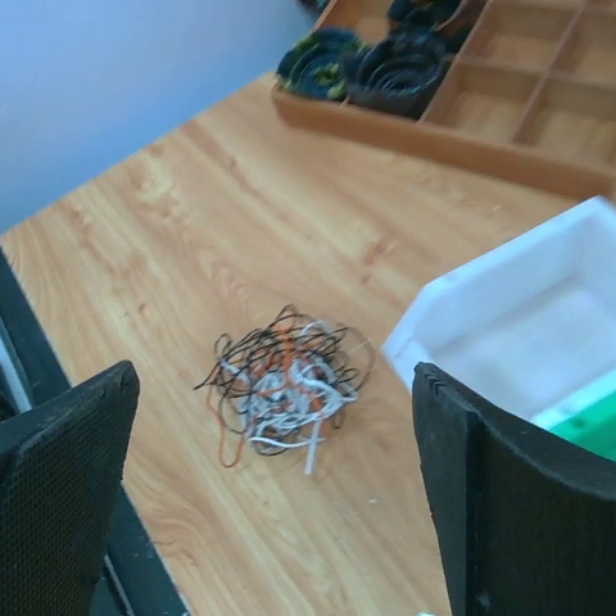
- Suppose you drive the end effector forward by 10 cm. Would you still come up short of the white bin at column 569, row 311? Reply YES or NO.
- YES
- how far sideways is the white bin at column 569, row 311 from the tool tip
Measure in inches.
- 8.5 in to the right, more or less.
